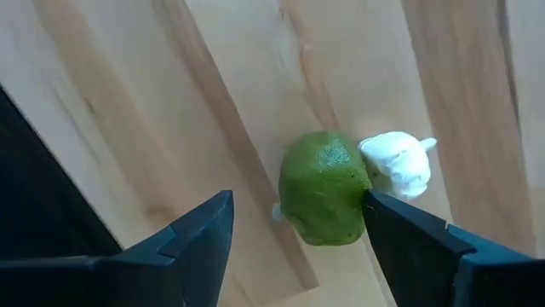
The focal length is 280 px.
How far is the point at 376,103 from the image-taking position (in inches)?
5.30

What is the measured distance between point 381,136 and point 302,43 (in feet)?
0.190

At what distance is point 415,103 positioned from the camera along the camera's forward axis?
13.5cm

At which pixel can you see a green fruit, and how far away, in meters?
(324,198), 0.108 meters

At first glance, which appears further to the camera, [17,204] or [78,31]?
[17,204]

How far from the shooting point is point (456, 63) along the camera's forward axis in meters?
0.130

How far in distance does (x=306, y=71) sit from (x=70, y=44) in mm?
106

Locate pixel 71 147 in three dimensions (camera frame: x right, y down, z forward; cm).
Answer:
(-10.4, -0.3, 13.7)

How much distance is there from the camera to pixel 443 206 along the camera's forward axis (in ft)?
0.511

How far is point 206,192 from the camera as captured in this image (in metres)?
0.148

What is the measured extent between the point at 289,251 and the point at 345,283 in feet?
0.143

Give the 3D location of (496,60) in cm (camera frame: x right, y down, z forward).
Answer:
(10.3, -4.4, 13.0)

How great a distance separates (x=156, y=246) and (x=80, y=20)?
0.113m

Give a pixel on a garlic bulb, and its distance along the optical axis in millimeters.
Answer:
(396,165), 119 millimeters

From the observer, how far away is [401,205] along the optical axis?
0.089 m

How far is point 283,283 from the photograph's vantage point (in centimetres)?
17.0

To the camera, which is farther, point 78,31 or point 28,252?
point 28,252

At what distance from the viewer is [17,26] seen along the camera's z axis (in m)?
0.118
